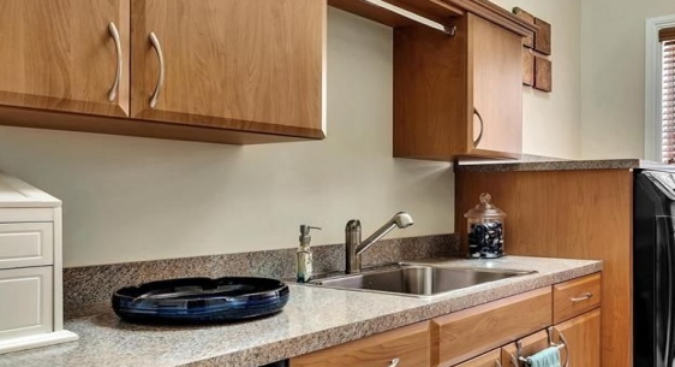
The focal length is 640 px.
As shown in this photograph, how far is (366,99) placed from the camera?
8.19ft

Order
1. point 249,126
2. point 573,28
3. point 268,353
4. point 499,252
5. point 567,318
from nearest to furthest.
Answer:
point 268,353 → point 249,126 → point 567,318 → point 499,252 → point 573,28

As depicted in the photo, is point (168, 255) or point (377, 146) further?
point (377, 146)

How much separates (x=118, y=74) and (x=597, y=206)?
6.26ft

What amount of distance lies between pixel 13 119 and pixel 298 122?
0.64 m

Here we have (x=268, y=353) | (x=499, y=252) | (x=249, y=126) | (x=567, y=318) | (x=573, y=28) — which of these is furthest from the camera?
(x=573, y=28)

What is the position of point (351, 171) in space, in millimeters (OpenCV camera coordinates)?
(57, -45, 2425)

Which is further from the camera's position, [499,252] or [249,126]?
[499,252]

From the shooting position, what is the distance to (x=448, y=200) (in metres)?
2.91

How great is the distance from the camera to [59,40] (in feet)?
4.12

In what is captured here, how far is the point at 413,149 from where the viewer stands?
2572mm

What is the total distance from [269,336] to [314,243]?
3.35ft

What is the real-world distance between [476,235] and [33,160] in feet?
5.70

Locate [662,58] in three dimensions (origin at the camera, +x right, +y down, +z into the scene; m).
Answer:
(2.01, -0.78, 3.73)

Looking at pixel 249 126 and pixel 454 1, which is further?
pixel 454 1

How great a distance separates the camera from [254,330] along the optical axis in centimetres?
132

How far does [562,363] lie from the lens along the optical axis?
2.19 metres

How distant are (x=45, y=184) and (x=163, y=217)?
33cm

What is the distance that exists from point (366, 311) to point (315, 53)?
2.32 feet

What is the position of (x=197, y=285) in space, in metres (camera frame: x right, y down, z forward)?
(-0.35, 0.26, 1.65)

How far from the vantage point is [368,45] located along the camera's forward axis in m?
2.50

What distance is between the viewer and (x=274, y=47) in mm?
1653

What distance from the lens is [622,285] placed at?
7.98 ft
